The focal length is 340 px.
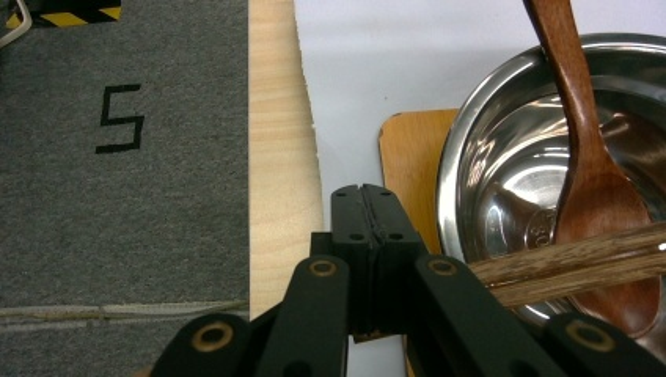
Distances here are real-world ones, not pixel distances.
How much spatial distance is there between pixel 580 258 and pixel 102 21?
128.1cm

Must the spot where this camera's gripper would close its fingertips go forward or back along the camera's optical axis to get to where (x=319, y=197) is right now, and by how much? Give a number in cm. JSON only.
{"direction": "forward", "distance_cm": 6.7}

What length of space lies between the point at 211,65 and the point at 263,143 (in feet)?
2.875

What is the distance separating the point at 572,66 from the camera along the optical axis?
0.114 meters

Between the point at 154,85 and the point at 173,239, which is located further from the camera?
the point at 154,85

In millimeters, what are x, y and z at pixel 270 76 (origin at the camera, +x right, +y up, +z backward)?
(-36, 67, -202)

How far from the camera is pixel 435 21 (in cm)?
18.5

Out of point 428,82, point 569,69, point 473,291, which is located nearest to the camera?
point 473,291

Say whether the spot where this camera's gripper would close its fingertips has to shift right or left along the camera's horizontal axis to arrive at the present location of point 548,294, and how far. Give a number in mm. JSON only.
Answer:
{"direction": "right", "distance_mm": 52}

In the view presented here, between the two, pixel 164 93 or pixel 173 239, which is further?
pixel 164 93

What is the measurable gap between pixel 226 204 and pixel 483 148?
77.4 cm

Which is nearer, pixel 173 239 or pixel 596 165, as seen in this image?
pixel 596 165

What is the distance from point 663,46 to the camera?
120mm

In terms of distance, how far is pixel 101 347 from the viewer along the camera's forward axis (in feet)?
2.472

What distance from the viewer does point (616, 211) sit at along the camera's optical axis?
12.2 centimetres

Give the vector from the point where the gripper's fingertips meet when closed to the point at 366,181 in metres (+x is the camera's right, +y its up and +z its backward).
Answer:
(0.007, 0.011, -0.049)

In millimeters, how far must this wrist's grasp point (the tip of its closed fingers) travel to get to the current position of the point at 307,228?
68

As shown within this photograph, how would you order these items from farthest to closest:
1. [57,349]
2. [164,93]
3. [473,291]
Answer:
[164,93] > [57,349] > [473,291]

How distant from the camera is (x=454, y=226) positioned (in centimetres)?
10.5

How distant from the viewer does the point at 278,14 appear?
8.45 inches

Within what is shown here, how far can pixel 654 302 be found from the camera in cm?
12.9

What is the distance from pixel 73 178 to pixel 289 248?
94.4cm

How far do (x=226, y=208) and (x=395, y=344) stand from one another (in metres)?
0.747

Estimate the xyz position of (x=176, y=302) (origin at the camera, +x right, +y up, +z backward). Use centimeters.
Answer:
(-35.5, -25.9, -77.5)

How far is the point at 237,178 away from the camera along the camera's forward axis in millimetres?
854

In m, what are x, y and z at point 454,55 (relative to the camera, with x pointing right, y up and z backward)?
(0.065, 0.070, -0.179)

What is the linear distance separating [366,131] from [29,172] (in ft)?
3.492
